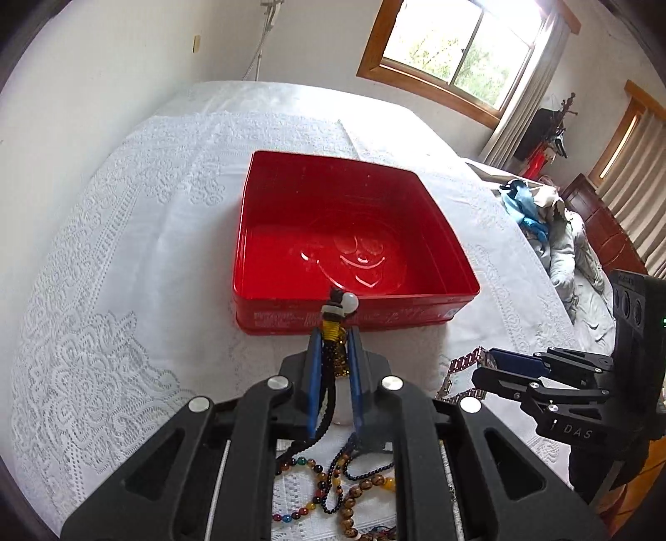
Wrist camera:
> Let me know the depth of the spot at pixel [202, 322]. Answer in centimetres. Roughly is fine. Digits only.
22
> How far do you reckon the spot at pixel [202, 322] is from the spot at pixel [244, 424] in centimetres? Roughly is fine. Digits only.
19
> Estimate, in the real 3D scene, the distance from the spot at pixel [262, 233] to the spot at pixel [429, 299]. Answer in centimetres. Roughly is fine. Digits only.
21
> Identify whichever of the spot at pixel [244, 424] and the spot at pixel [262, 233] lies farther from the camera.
spot at pixel [262, 233]
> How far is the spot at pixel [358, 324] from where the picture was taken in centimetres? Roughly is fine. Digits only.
24
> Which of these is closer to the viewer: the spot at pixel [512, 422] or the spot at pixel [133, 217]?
spot at pixel [512, 422]
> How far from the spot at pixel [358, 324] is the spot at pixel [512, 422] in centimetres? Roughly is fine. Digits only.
24
